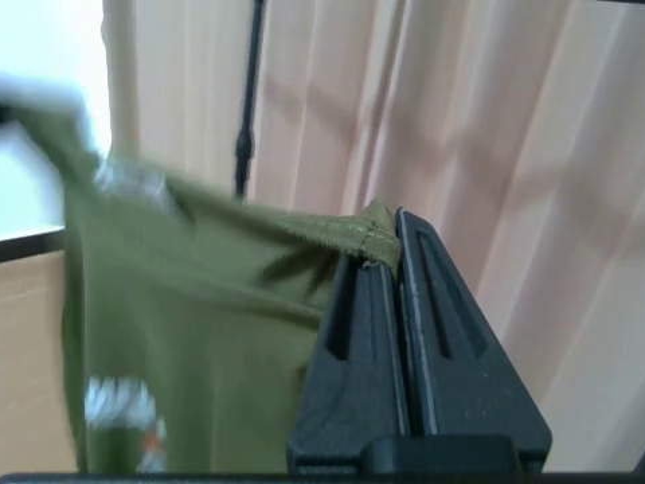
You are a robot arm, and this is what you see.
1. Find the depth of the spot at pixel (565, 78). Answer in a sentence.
The spot at pixel (565, 78) lies at roughly 59.7 centimetres from the camera.
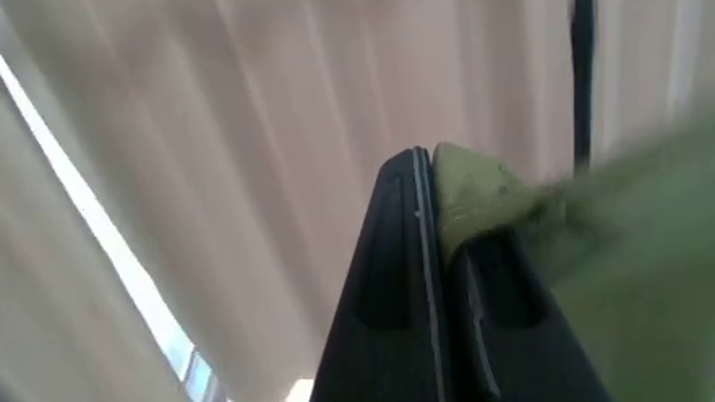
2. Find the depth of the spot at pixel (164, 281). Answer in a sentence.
The spot at pixel (164, 281) lies at roughly 83.8 centimetres from the camera.
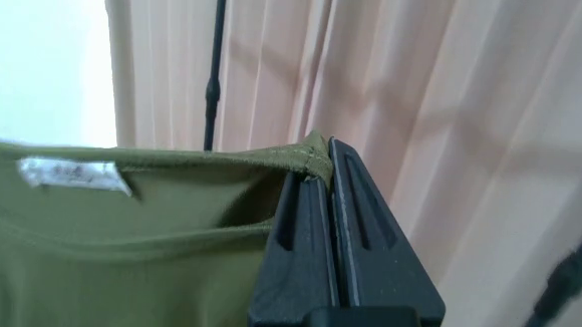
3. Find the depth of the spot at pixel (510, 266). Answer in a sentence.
The spot at pixel (510, 266) lies at roughly 68.6 centimetres from the camera.
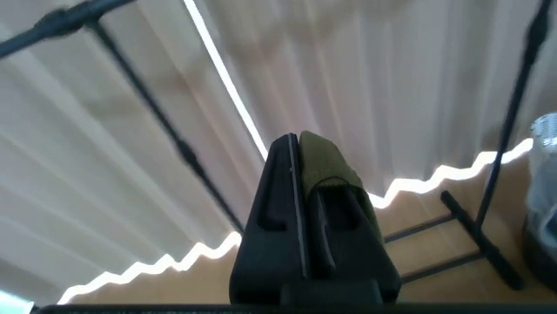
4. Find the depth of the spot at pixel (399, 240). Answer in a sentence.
The spot at pixel (399, 240) lies at roughly 110.8 centimetres from the camera.
